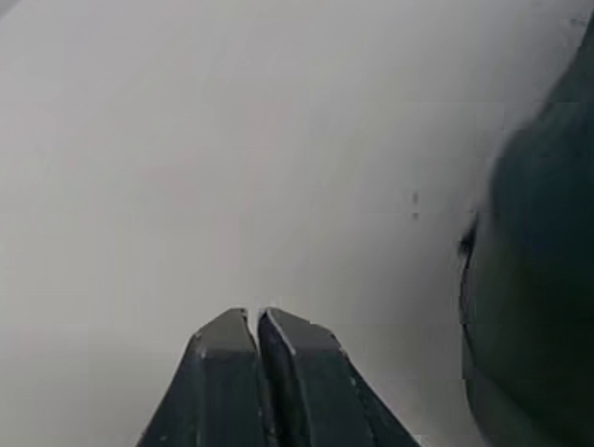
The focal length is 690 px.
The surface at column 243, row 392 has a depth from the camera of 7cm.
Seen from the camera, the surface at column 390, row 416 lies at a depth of 7cm.
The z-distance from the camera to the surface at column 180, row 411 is 7cm.
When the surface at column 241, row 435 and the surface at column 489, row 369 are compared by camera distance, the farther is the surface at column 489, row 369.
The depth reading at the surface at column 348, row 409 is 7cm.
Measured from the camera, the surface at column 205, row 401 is 7cm away.
